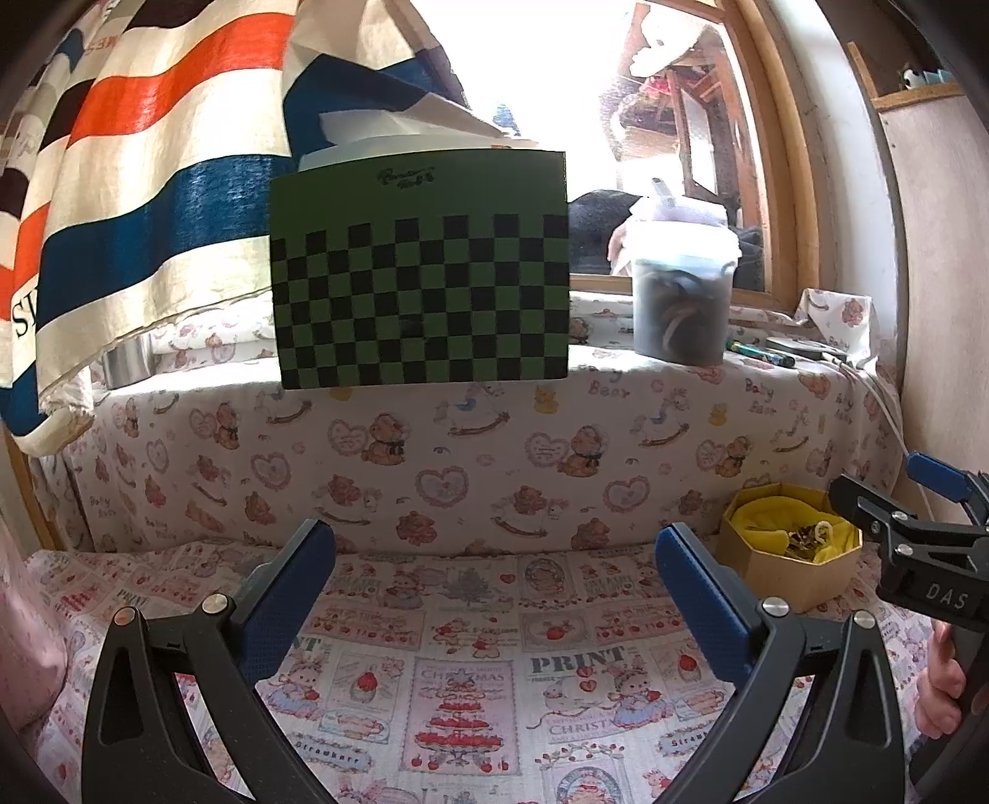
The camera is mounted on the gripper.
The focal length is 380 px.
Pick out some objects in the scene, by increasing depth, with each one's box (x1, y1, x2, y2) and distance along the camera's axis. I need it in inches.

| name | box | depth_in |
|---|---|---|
| green checkered box | [270, 149, 569, 388] | 7.3 |
| clear plastic bucket | [624, 220, 741, 366] | 9.0 |
| yellow cloth | [730, 495, 858, 563] | 9.5 |
| green pen | [725, 339, 796, 368] | 9.9 |

